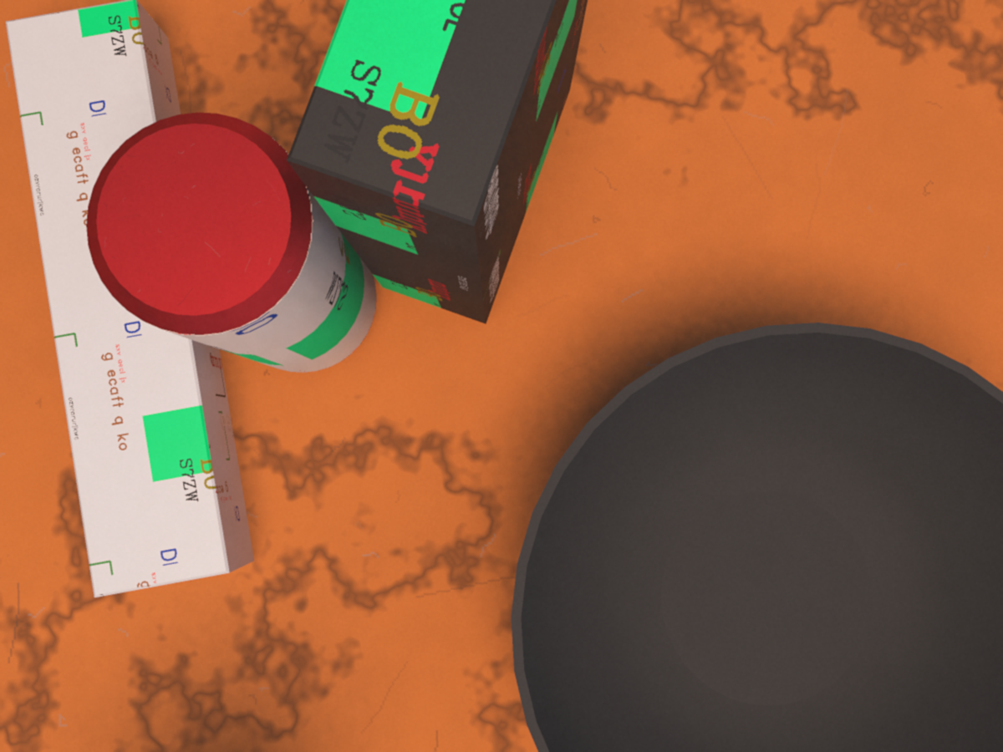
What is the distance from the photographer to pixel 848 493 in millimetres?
358

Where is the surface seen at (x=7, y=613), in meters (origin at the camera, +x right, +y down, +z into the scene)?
(-0.176, 0.085, 0.361)

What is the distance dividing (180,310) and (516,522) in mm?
167

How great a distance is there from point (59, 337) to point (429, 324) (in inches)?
4.88

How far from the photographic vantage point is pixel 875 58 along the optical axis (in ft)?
1.23

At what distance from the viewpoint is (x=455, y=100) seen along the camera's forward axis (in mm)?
202

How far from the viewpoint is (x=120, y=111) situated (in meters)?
0.34

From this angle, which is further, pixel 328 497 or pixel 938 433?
pixel 328 497

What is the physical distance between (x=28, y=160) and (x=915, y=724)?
1.155ft

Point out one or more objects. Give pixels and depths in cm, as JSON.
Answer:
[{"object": "can", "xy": [226, 245], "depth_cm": 23.4}]

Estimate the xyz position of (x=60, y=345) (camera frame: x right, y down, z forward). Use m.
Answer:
(-0.144, -0.010, 0.332)

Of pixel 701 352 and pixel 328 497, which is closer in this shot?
pixel 701 352

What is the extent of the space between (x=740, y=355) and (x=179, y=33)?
23.5 cm

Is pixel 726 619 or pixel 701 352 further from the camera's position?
pixel 726 619

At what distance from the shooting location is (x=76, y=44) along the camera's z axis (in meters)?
0.34

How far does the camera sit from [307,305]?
0.858ft

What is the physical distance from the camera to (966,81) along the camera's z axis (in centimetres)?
37.4

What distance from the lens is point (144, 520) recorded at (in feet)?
1.08
